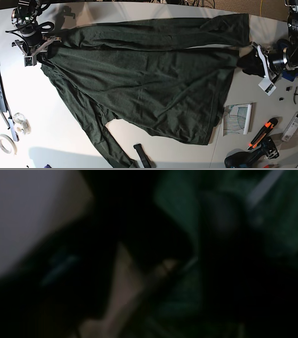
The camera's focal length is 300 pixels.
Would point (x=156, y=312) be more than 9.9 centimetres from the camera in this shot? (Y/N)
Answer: Y
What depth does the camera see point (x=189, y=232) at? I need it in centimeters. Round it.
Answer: Around 18 centimetres.
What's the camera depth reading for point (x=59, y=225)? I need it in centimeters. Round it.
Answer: Somewhere near 18 centimetres.
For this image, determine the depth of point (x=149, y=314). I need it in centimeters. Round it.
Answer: Maybe 19 centimetres.
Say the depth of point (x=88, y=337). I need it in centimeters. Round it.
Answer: That's 19 centimetres.
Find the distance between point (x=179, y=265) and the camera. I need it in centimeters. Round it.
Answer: Close to 18 centimetres.
